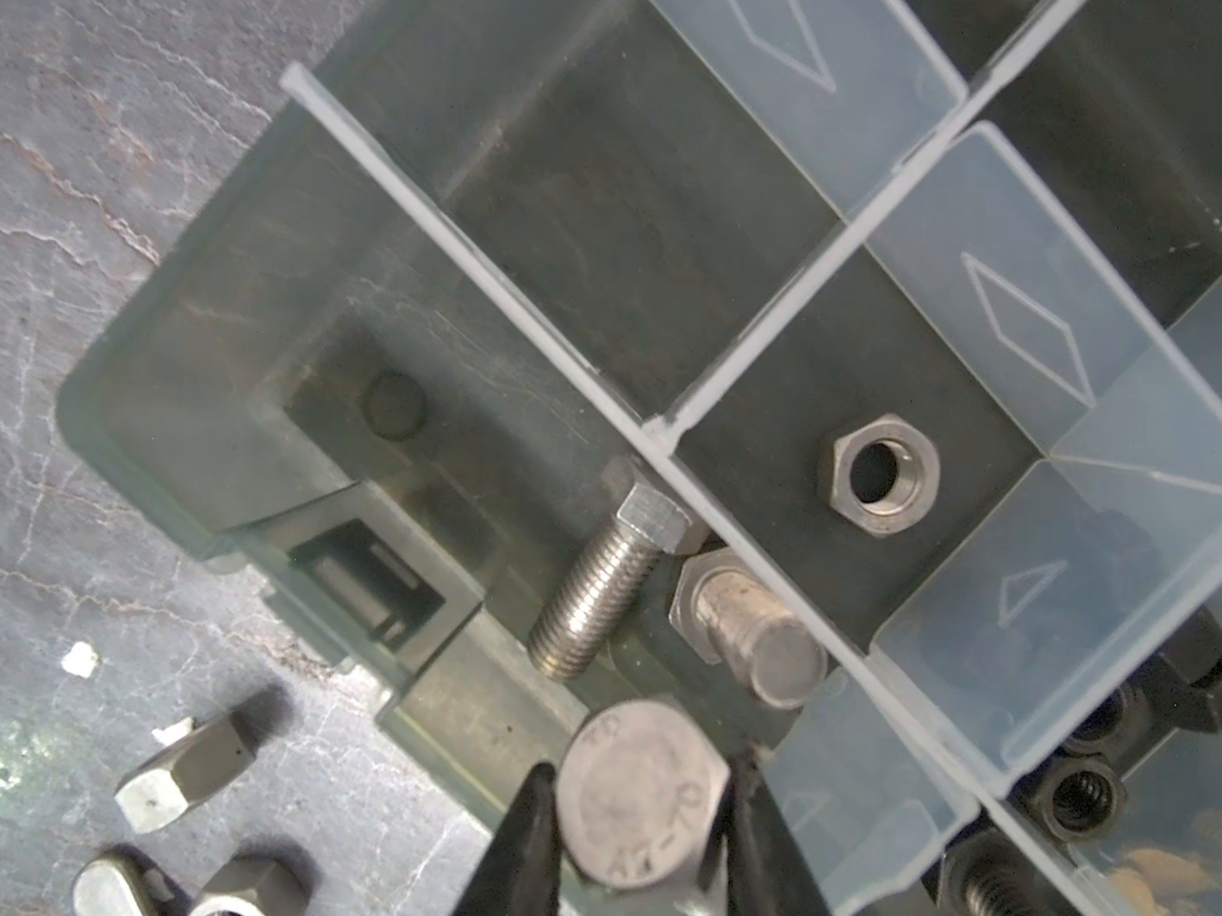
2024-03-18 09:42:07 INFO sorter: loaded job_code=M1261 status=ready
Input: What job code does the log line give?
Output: M1261
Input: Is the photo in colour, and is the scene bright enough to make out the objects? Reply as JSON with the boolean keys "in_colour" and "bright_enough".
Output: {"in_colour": true, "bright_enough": true}
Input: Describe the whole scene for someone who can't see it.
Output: A translucent plastic organizer with divided compartments sits on a grey, marble-patterned surface, holding metal bolts and nuts. Dark gripper fingers at the bottom of the view hold a hex-head bolt above the box. More metal pieces lie loose on the surface at the lower left.
Input: How far into the scene is the silver hex-head screw at (643, 827), counting from the camera? (Unit: m) Reply in plain English.
Output: The camera depth at the silver hex-head screw at (643, 827) is 0.078 m.
Input: How wide is the silver hex-head screw at (643, 827) where the fingers would close on it? (Unit: m) Reply in plain English.
Output: Width-wise, the silver hex-head screw at (643, 827) comes in at 0.022 m.
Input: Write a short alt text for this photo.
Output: A gripper holds a hex bolt over a clear plastic organizer containing nuts and bolts.
